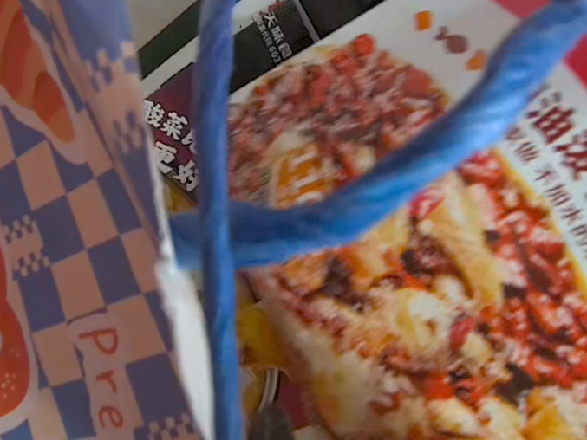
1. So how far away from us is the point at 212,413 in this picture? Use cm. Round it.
Estimated at 7 cm.
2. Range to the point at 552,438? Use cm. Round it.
It's about 16 cm away.
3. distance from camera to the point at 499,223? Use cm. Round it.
I'd estimate 15 cm.
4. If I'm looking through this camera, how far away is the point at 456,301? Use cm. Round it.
It's roughly 16 cm from the lens.
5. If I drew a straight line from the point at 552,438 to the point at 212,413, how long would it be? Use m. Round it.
That's roughly 0.12 m.
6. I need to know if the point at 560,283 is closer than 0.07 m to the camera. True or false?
False
